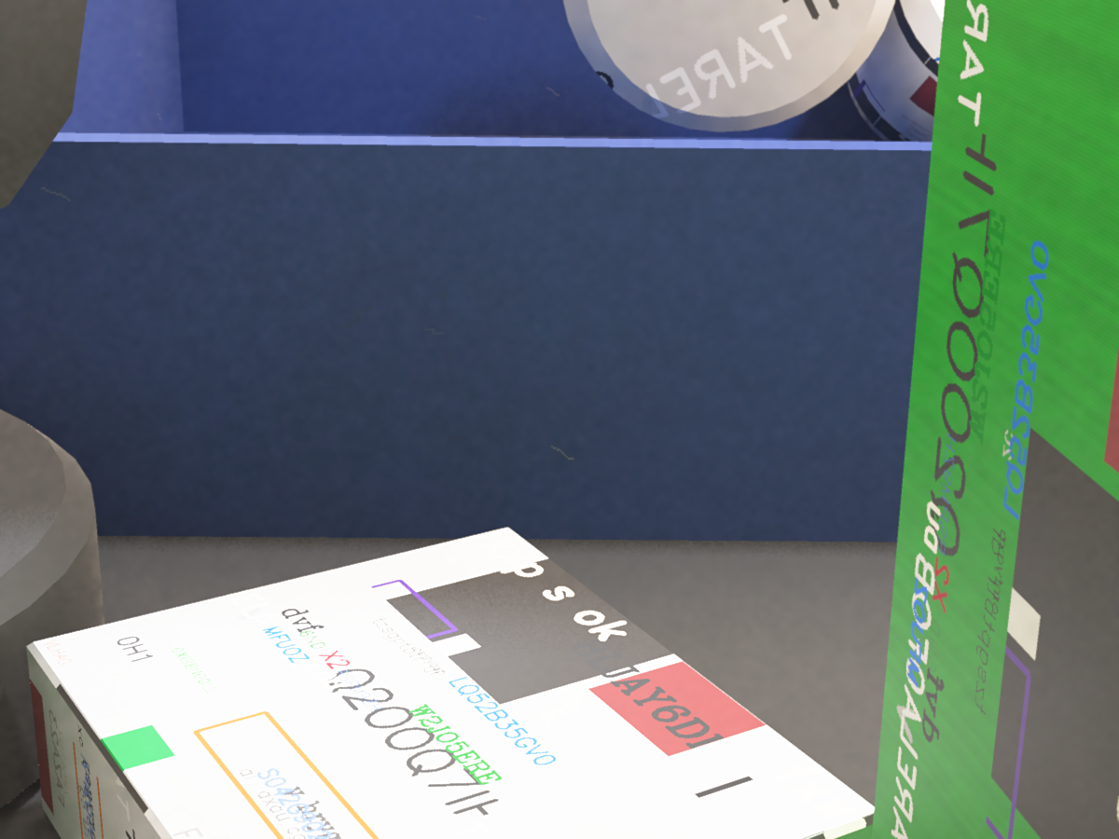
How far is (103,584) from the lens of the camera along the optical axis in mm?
347

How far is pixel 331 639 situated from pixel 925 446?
106 mm

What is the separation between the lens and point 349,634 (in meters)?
0.273

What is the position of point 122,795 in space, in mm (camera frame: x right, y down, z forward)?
(-53, 46, 240)

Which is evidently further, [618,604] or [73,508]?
[618,604]

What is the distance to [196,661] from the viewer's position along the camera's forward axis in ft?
0.869

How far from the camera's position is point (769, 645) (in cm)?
33.0

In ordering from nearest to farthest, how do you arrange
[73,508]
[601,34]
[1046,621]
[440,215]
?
[1046,621] < [73,508] < [440,215] < [601,34]

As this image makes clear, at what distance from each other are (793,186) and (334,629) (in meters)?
0.121

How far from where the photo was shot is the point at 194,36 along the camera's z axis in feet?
2.048

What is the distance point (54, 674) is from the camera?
0.858 ft

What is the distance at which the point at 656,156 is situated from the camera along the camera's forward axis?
13.33 inches

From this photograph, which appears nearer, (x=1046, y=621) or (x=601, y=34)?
(x=1046, y=621)

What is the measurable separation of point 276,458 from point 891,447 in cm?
11.3

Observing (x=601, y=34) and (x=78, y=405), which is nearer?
(x=78, y=405)

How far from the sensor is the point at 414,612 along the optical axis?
27.9cm

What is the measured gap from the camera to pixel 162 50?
23.57 inches

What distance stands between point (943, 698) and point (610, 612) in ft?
0.294

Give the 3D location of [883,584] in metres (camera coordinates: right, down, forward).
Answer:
(0.058, 0.029, 0.351)

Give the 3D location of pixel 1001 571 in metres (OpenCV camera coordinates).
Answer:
(0.041, 0.014, 0.180)

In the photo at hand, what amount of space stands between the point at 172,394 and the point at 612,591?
87mm

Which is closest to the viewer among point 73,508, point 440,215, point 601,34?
point 73,508

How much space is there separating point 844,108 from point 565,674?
406 millimetres
